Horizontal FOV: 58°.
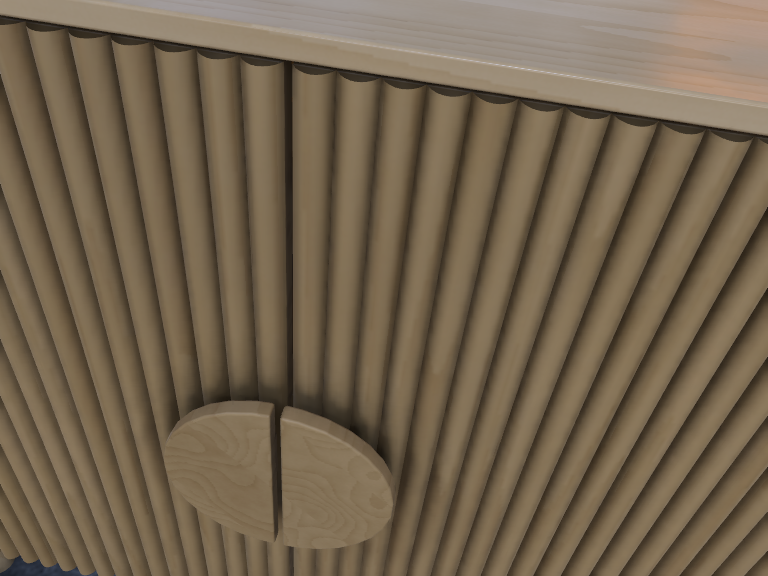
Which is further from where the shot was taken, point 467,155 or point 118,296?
point 118,296

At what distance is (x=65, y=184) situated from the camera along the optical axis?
374 millimetres

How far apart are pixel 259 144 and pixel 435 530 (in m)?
0.34

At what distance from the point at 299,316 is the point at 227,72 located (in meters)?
0.15

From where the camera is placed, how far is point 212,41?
30.0 cm

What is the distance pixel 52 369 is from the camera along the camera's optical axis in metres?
0.48

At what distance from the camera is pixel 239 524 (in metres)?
0.52

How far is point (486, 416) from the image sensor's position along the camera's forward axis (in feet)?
1.42

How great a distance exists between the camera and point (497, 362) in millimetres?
403

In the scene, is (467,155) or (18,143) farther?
(18,143)

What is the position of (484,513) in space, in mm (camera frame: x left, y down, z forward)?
(-74, 166, 507)

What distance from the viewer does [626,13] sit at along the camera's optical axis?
343mm

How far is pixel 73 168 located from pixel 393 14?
182 mm

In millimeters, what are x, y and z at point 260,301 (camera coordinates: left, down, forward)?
(72, 8, 399)

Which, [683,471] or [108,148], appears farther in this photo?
[683,471]

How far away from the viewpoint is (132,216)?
14.79 inches

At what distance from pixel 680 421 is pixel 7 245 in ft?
1.35

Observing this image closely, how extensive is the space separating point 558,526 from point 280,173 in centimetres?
34.2

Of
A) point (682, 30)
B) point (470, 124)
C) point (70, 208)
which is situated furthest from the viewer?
point (70, 208)

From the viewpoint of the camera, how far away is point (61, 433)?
542mm

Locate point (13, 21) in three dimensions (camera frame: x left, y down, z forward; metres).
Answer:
(0.171, -0.123, 0.317)

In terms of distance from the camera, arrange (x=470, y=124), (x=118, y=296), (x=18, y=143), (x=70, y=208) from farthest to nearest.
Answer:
(x=118, y=296), (x=70, y=208), (x=18, y=143), (x=470, y=124)

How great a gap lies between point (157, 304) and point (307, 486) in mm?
159
